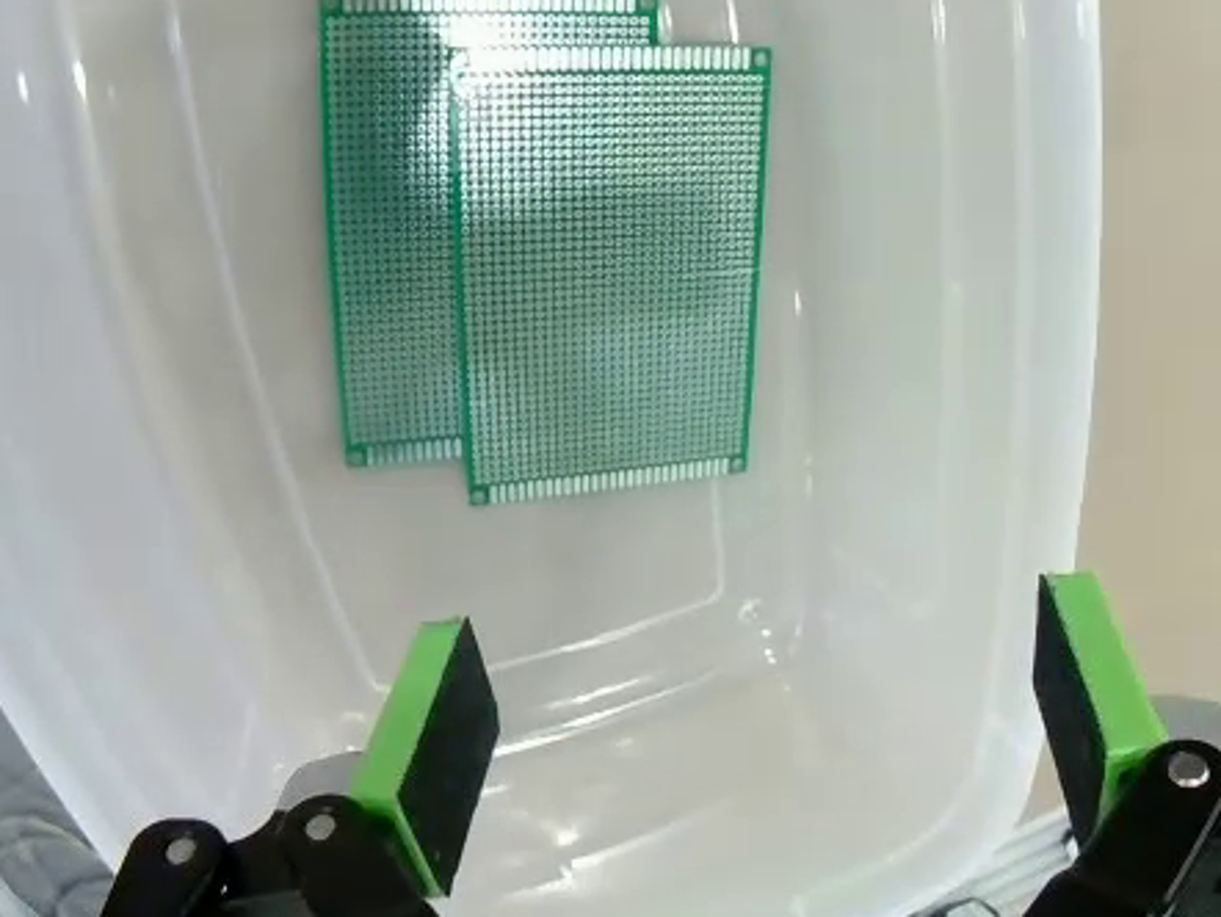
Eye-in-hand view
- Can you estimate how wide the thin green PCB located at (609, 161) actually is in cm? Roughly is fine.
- 8 cm
